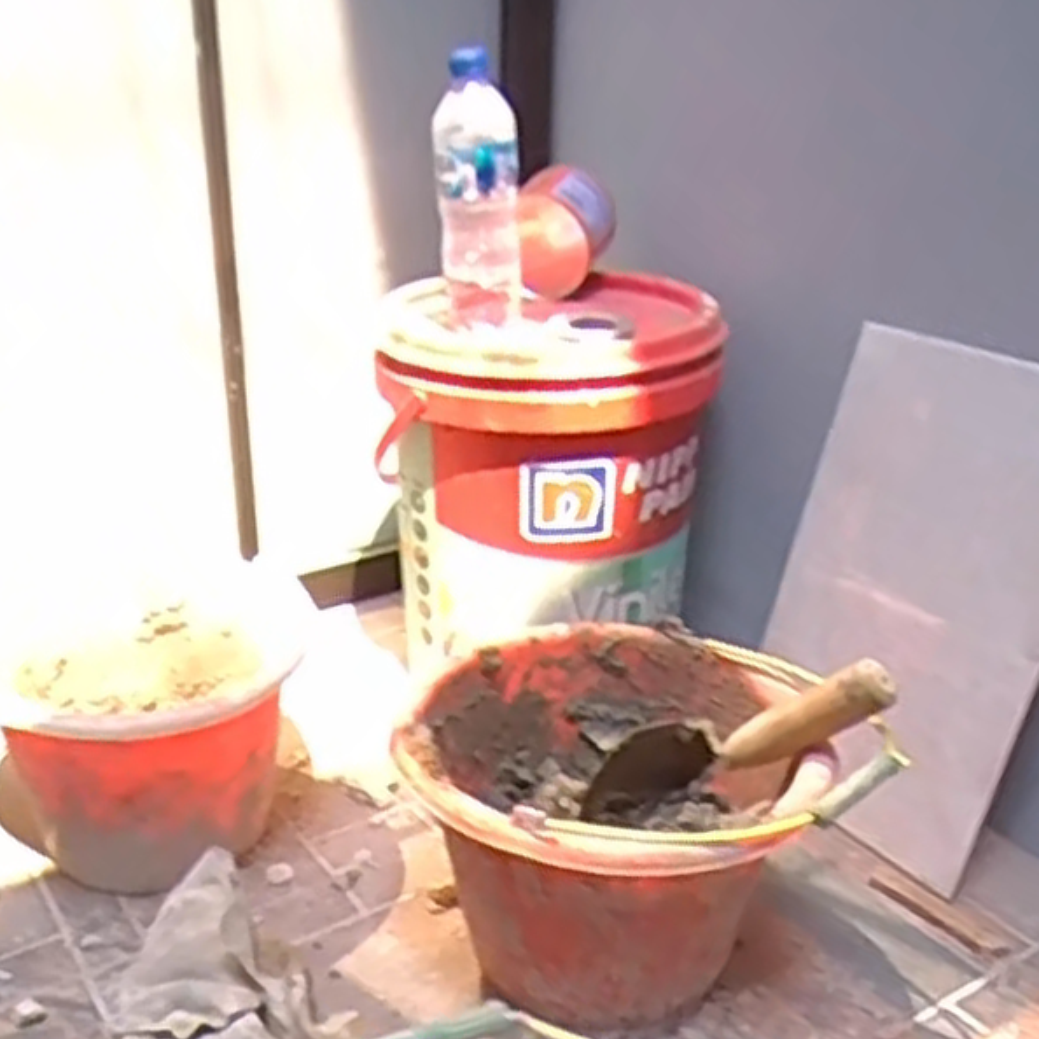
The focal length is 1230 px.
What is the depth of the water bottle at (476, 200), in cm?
102.8
